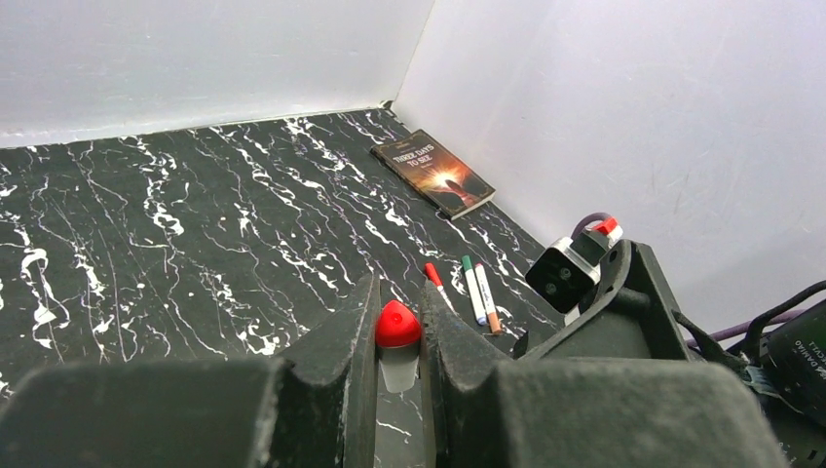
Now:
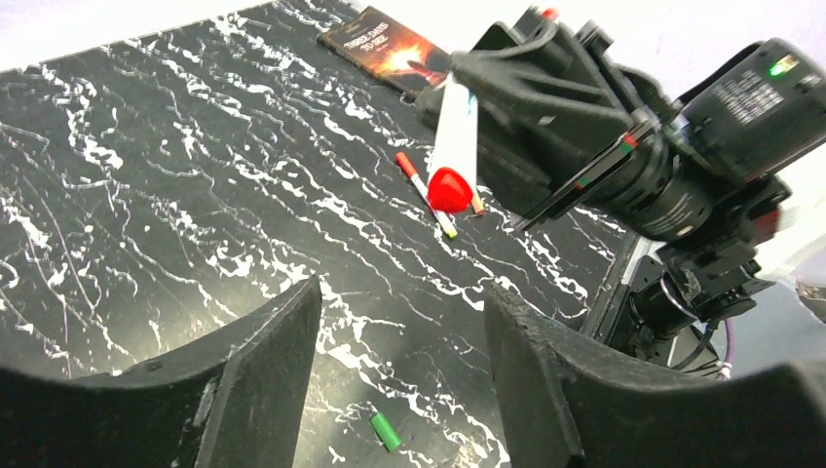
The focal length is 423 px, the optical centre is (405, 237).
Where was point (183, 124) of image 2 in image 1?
[242, 205]
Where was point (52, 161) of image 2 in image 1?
[125, 220]
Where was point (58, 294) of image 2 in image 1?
[99, 343]
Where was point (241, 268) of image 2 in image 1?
[266, 348]
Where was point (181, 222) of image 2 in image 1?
[222, 294]
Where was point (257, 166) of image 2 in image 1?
[299, 254]
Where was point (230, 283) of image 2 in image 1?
[254, 359]
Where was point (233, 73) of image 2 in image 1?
[293, 168]
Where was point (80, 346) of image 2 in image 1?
hidden
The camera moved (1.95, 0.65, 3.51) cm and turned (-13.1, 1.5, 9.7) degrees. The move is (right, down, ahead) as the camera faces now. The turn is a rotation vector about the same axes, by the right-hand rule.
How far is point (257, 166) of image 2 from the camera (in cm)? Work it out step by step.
Same point in image 1: (299, 254)
Lens distortion: small
With the camera's turn undone = (299, 254) rotated by (13.1, -1.5, -9.7) degrees = (282, 176)
Parallax in x = 282 - 257 = 25 px
Pixels from centre = 282 - 405 = -123 px
Depth = (focal length · move right - pixels from centre · move ahead) / parallax = (423 · 1.95 - (-123) · 3.51) / 25 = (824.85 - (-431.73)) / 25 = 1256.58 / 25 = 50.3 cm
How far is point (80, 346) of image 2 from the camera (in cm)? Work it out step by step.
Same point in image 1: hidden, so can't triangulate
Depth by eye ≈ 33.4 cm
